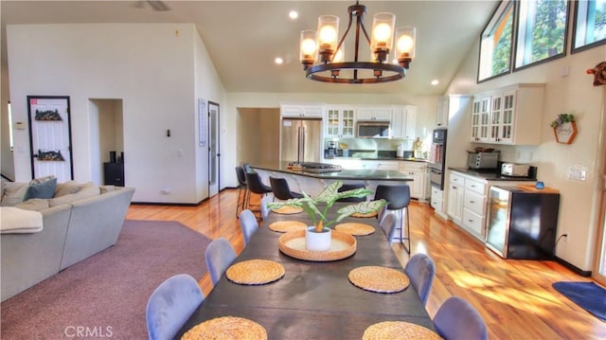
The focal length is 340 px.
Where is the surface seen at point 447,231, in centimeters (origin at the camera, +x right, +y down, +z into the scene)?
(225, 96, 524)

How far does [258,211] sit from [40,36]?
5206mm

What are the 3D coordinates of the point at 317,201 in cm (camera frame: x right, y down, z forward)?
(9, 18, 196)

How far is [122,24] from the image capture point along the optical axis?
20.2 feet

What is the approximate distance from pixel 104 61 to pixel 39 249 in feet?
14.5

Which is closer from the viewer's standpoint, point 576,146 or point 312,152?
point 576,146

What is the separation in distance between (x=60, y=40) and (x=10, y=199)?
145 inches

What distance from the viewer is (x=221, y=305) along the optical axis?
137 cm

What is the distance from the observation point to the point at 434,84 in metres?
7.47

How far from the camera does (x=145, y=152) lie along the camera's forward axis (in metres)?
6.45

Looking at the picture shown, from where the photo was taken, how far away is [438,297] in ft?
10.0

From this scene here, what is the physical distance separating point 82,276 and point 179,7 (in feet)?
14.7

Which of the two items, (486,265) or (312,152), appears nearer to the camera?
(486,265)

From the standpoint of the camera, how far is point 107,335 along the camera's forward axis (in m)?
2.38

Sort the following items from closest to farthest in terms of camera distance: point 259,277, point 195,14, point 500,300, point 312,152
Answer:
point 259,277 < point 500,300 < point 195,14 < point 312,152

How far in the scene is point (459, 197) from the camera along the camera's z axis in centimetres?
537

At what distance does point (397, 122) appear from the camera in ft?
25.4

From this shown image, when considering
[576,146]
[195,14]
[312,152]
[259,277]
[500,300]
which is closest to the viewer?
[259,277]

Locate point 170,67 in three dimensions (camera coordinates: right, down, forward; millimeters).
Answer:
(-2456, -1902, 6238)

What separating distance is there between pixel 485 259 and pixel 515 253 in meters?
0.37

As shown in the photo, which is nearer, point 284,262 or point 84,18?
point 284,262

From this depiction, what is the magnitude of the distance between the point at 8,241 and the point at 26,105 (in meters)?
5.01

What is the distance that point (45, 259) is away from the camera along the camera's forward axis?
315cm
